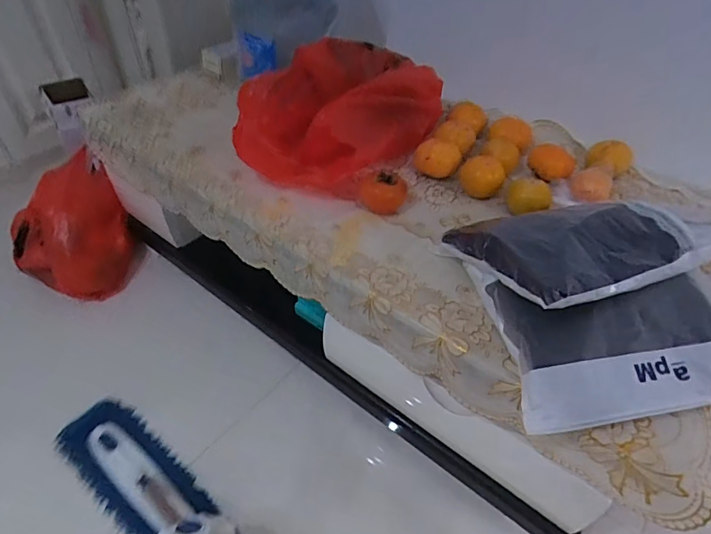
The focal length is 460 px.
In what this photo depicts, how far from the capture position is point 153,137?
1008 mm

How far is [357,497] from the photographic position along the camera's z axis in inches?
35.85

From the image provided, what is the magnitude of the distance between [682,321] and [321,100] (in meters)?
0.718

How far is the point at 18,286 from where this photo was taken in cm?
116.1

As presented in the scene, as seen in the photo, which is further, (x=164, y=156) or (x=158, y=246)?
(x=158, y=246)

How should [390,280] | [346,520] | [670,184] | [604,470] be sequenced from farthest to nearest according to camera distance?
1. [670,184]
2. [346,520]
3. [390,280]
4. [604,470]

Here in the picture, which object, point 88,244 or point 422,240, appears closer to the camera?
point 422,240

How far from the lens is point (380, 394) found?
945 mm

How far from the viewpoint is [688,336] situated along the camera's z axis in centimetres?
63.2

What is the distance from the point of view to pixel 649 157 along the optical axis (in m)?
1.016

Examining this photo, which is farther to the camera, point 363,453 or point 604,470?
point 363,453

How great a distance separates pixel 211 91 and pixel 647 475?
4.296 ft

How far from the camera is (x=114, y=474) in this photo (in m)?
0.895

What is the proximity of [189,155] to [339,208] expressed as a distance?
352 millimetres

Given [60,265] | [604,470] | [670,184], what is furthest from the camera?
[60,265]

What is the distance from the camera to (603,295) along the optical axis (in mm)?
603

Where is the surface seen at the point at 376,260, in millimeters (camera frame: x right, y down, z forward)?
(35, -11, 782)

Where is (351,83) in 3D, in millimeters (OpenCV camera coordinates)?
(-7, -363, 909)

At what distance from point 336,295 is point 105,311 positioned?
77.4 centimetres

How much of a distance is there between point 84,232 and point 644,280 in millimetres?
1238

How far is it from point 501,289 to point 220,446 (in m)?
0.686

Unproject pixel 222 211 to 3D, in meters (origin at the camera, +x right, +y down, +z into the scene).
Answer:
(-0.257, -0.108, 0.887)

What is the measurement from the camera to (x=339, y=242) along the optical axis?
808 mm
